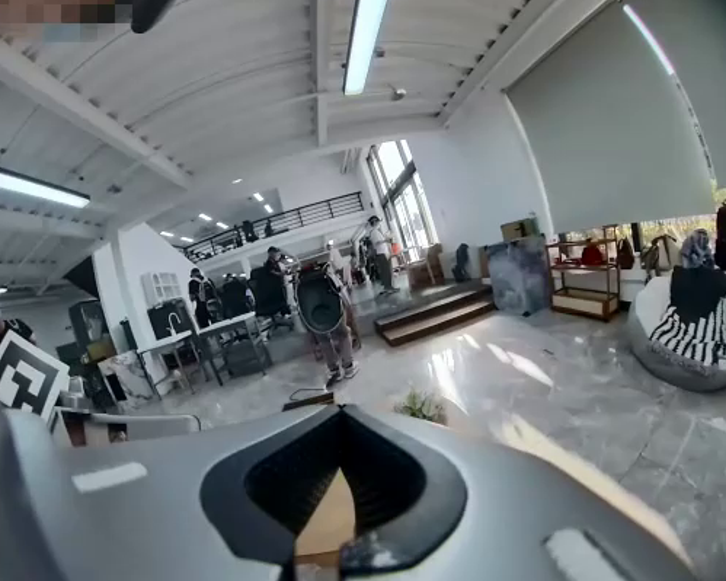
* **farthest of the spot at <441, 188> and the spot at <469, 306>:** the spot at <441, 188>
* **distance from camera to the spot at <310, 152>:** 2.50 meters
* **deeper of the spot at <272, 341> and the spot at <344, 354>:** the spot at <272, 341>
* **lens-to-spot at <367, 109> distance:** 2.32 meters
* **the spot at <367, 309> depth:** 3.23 meters
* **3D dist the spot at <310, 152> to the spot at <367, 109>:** 0.90 meters
